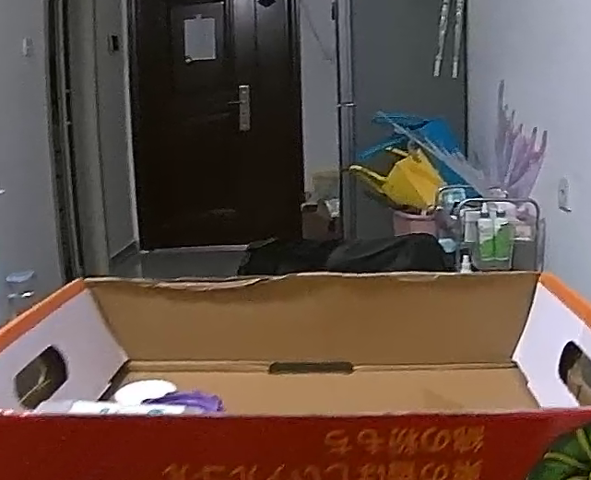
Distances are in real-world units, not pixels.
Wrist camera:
point (x=490, y=286) to point (x=380, y=67) dist: 2.61 m.
point (x=394, y=66)-point (x=490, y=286) closer to camera: Point (x=490, y=286).
point (x=197, y=12) distance from viewpoint: 4.58 m.
estimated depth of point (x=209, y=350): 0.48 m.
foreground pick, point (x=380, y=67) vs point (x=513, y=136): Point (x=513, y=136).
point (x=60, y=235) observed depth: 3.50 m.
distance between point (x=513, y=136) and point (x=394, y=66): 0.85 m.
measured distance point (x=60, y=235) to point (x=209, y=350): 3.24 m.
